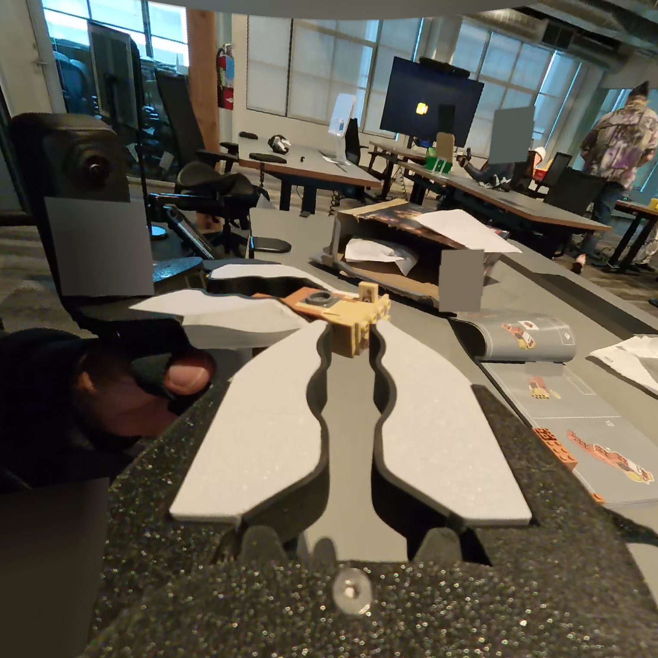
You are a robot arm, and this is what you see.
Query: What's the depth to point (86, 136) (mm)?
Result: 188 millimeters.
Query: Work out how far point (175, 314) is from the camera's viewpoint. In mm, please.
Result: 160 millimeters.
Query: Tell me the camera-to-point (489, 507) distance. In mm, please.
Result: 61 millimeters.
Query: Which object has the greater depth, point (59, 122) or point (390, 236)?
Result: Point (390, 236).
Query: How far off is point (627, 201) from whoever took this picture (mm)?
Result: 3858 millimeters.
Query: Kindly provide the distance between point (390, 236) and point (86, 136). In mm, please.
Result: 532 millimeters.
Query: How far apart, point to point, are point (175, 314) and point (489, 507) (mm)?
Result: 143 millimeters.
